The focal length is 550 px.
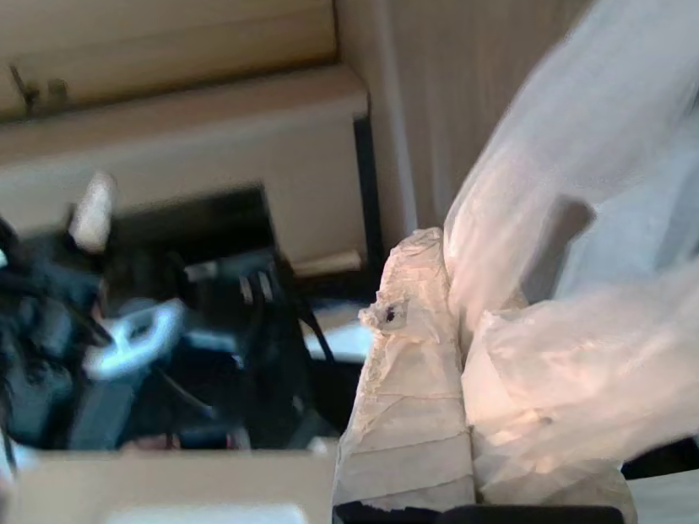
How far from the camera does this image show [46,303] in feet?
2.020

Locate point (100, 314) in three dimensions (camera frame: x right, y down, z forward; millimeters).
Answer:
(-273, 58, 629)

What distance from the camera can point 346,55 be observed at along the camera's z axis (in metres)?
2.096

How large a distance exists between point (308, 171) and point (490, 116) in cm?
115.5

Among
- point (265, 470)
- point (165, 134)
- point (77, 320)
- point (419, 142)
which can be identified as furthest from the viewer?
point (165, 134)

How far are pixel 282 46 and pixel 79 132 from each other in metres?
0.770

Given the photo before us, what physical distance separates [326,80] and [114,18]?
719mm

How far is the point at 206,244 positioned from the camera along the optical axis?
2.094m

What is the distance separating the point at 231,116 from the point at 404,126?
2.099 feet

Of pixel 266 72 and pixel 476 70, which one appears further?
pixel 266 72

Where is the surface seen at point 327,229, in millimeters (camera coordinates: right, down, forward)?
(-83, -131, 2202)

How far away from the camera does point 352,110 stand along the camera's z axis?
6.341ft

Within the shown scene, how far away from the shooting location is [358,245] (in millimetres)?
2284

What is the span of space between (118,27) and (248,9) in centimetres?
43.6

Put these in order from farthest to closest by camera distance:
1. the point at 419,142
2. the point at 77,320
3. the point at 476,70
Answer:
the point at 419,142, the point at 476,70, the point at 77,320

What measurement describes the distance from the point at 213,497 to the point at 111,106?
6.176 ft

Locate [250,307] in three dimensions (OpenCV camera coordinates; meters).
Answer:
(-0.118, 0.056, 0.676)

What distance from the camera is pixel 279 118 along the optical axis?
1.887 metres

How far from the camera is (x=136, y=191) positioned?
75.73 inches

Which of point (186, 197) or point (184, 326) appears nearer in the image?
point (184, 326)

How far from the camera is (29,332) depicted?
0.633 metres

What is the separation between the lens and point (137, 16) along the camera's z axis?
1930mm

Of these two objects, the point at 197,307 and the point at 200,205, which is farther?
the point at 200,205
